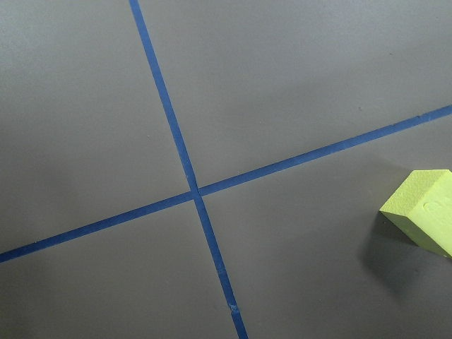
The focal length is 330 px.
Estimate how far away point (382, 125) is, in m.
0.368
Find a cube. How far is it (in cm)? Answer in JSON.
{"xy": [418, 207], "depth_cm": 30.7}
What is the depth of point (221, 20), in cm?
37.3
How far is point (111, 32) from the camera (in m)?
0.374
